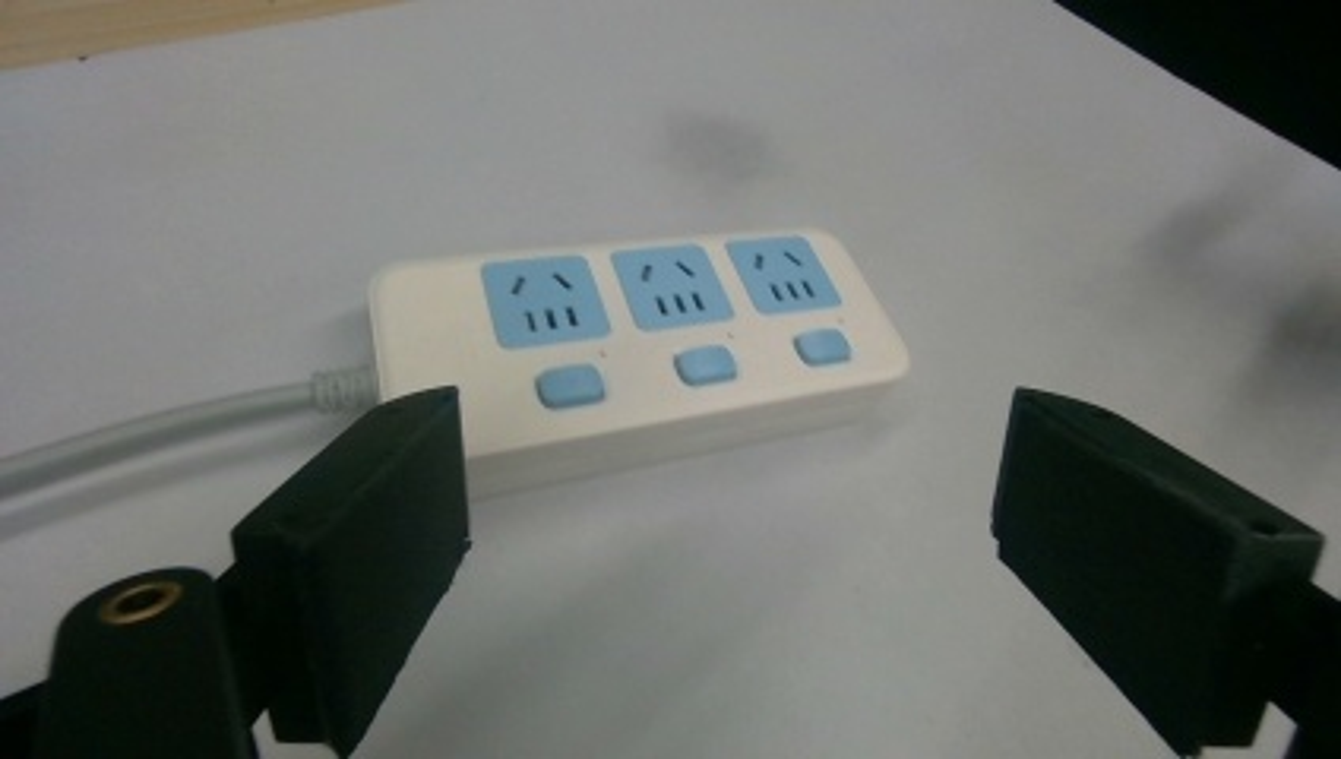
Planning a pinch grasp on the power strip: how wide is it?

7.2 centimeters

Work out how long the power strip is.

16.8 centimeters

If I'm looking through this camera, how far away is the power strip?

20.9 centimeters

